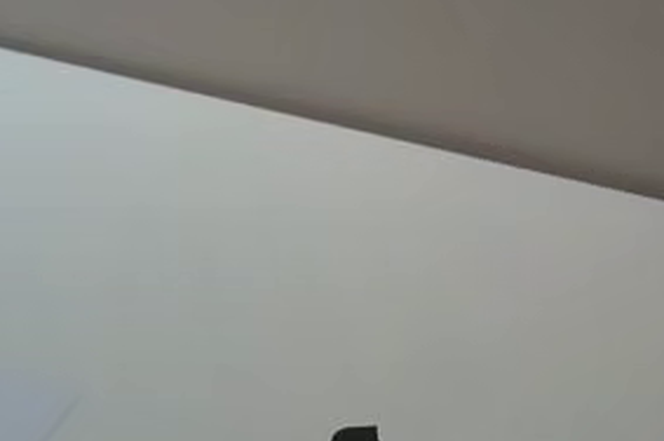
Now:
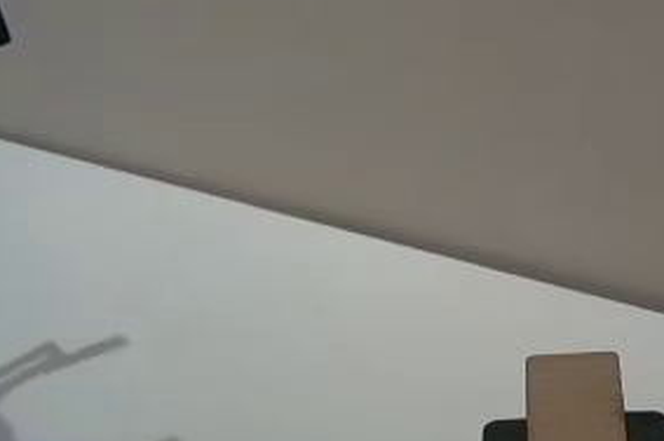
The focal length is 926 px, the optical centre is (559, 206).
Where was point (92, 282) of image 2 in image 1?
out of view
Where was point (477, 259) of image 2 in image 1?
[170, 75]
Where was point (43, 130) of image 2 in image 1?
out of view
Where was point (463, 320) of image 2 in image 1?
[144, 135]
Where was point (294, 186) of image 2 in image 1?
out of view
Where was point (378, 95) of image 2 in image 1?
out of view
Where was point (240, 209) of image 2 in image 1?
out of view
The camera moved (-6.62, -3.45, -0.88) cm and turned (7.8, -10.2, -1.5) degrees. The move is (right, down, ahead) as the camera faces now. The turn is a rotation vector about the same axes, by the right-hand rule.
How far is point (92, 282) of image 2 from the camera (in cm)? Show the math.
Same point in image 1: out of view, so can't triangulate
Estimated depth ≈ 49.0 cm
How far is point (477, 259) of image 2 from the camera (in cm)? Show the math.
Same point in image 1: (170, 75)
Lens distortion: small
Corrected for the turn = (170, 75) rotated by (-7.8, 10.2, 1.5) degrees = (357, 199)
Disparity in x = 357 − 477 = -120 px
Pixels from centre = 357 − 559 = -202 px
Depth = (focal length × move right − pixels from centre × move ahead) ÷ disparity = (926 × (-6.62) − (-202) × (-0.88)) ÷ (-120) = (-6130.12 − 177.76) ÷ (-120) = -6307.88 ÷ (-120) = 52.6 cm
